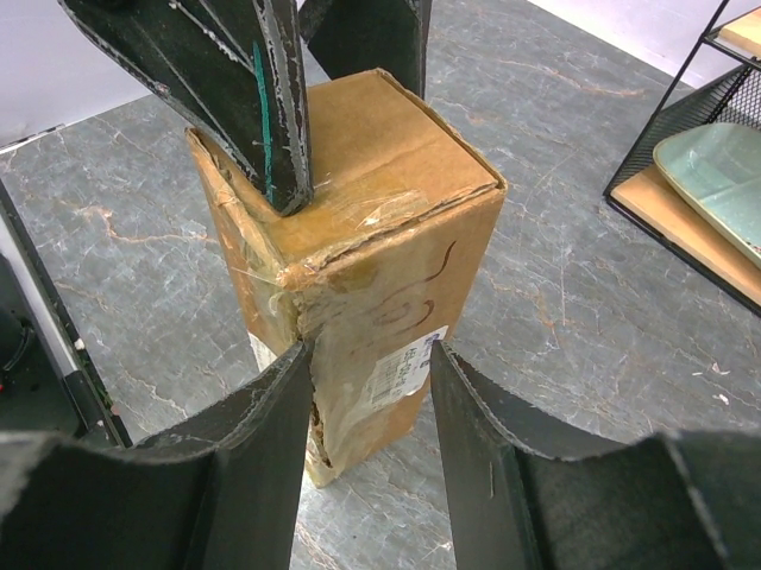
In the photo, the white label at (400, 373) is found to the right of the gripper.
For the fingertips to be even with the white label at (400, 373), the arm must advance 0.021 metres.
